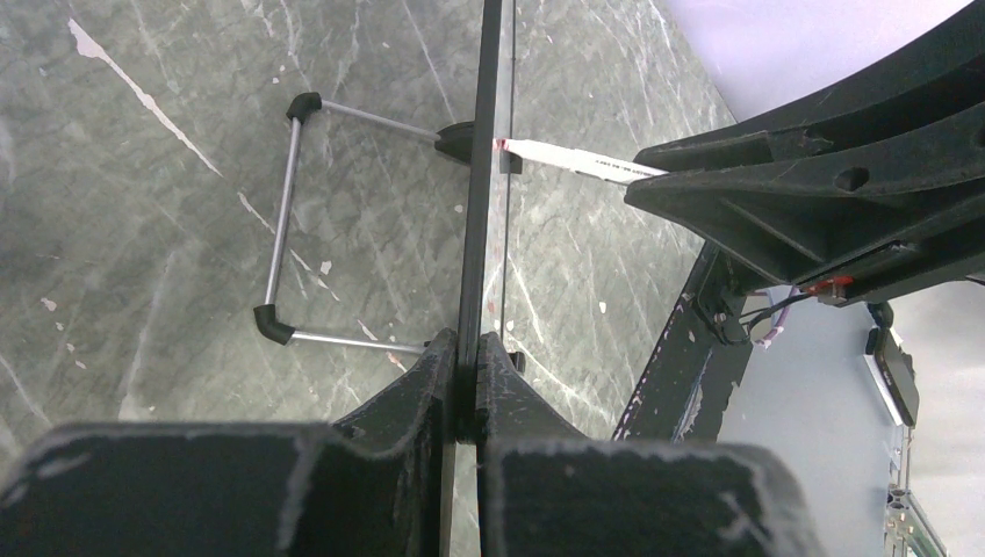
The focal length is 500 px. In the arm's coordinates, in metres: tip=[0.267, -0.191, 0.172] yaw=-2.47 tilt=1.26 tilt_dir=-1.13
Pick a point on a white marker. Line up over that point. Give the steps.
White marker: pixel (586, 163)
Spot straight below the gripper: (308, 384)
Gap right in the picture ~ 0.057 m
Gap up in the picture ~ 0.081 m
Picture right, in the arm's axes = (cos(yaw), sin(yaw)) = (cos(-2.47), sin(-2.47)) = (-0.783, -0.622)
Picture up, in the arm's axes = (-sin(yaw), cos(yaw)) = (0.622, -0.783)
Move = gap right * picture right + gap up * picture up = 0.057 * (-0.783, -0.622) + 0.081 * (0.622, -0.783) = (0.006, -0.099) m
New position = tip + move = (0.267, -0.191) + (0.006, -0.099) = (0.273, -0.290) m
Length of the move = sqrt(0.006**2 + (-0.099)**2) = 0.099 m
Lined up to begin with (within 0.02 m)? 0.099 >= 0.02, so no
